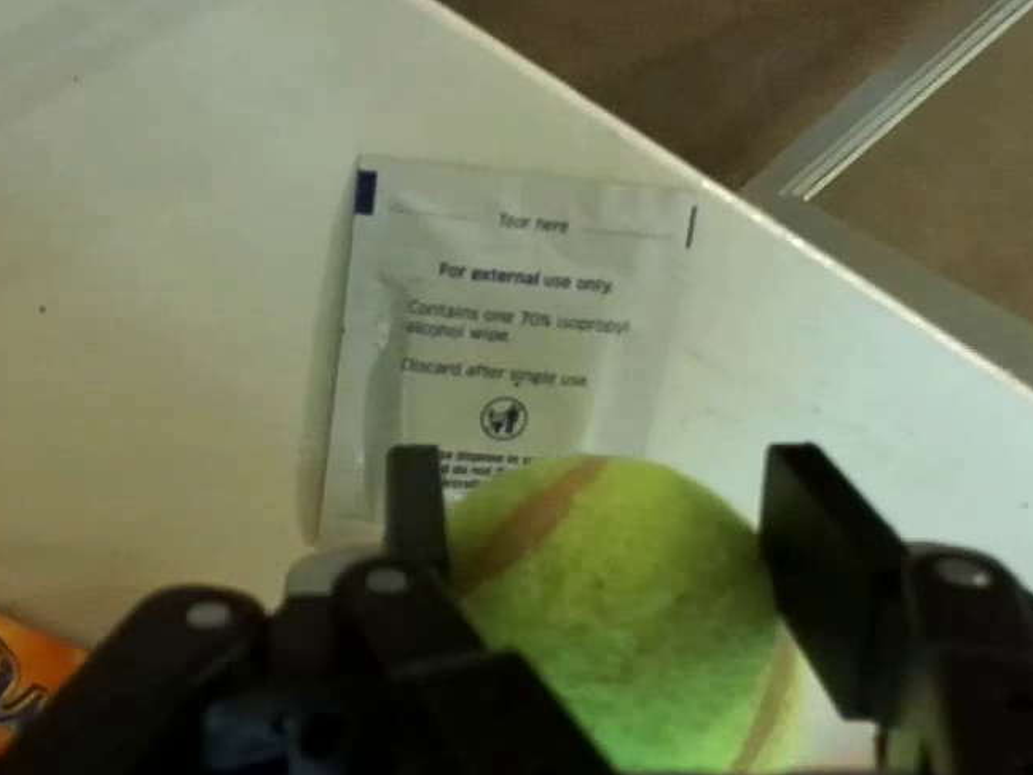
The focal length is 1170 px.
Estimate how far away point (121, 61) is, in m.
0.20
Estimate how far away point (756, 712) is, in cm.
15.5
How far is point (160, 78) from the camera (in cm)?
20.0
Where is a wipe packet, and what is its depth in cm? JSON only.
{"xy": [514, 265], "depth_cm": 21.5}
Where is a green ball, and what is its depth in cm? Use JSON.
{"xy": [606, 568], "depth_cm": 15.6}
